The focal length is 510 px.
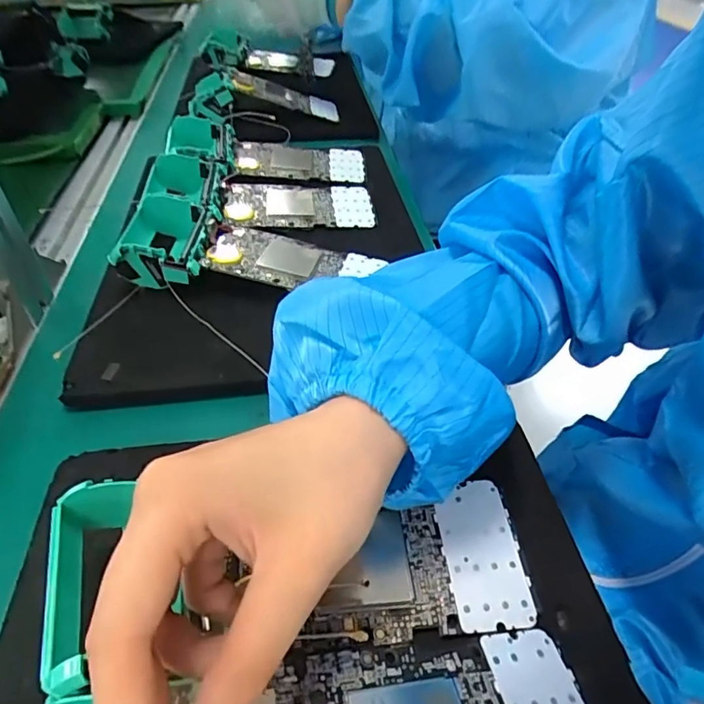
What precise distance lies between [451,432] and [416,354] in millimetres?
31

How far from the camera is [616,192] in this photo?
9.28 inches

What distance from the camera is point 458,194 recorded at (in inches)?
26.39

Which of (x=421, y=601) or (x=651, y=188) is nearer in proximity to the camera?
(x=421, y=601)

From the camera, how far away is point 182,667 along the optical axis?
0.16 m

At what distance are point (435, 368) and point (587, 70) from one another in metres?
0.54

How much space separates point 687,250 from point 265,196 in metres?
0.32

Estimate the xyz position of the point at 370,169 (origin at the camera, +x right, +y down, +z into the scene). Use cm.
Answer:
(1.9, -18.7, 52.0)

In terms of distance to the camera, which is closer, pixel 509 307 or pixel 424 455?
pixel 424 455

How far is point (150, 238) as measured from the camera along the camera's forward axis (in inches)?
16.15

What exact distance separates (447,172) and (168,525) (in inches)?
24.99

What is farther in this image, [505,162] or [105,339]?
[505,162]

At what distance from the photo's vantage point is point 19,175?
52.6 cm

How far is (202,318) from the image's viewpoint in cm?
34.8

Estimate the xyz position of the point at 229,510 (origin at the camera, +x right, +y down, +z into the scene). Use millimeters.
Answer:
(-35, 45, 144)

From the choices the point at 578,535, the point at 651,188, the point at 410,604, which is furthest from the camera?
the point at 578,535

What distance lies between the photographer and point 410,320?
0.18 metres

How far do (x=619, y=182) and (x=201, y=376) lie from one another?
0.794ft

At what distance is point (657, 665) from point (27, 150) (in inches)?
26.57

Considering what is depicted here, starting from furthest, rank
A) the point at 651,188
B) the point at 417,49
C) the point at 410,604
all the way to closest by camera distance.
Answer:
1. the point at 417,49
2. the point at 651,188
3. the point at 410,604

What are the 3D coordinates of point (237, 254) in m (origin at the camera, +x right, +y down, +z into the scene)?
(-0.082, -0.070, 0.366)

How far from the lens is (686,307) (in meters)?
0.30

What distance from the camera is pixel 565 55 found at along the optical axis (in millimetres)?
526
